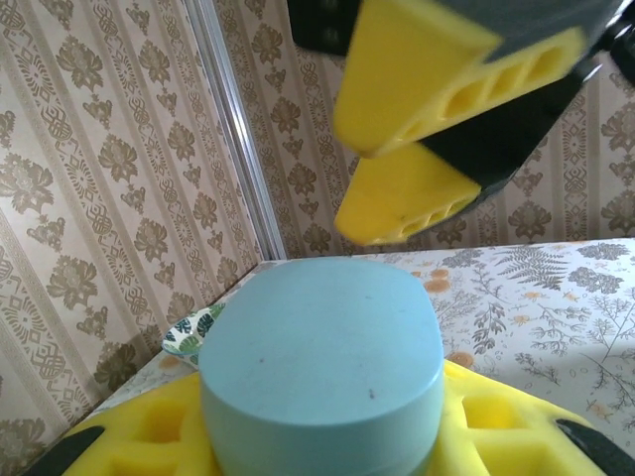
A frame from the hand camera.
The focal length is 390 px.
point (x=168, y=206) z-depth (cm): 66.4
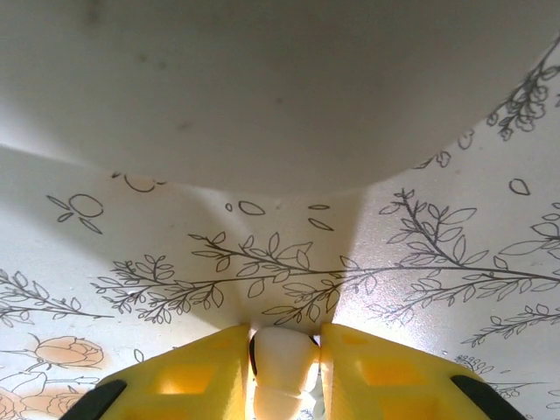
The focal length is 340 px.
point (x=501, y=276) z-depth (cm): 7.9
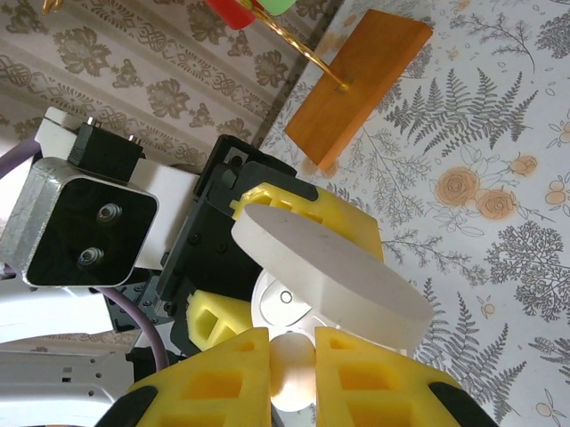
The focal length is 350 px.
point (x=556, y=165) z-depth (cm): 28.0
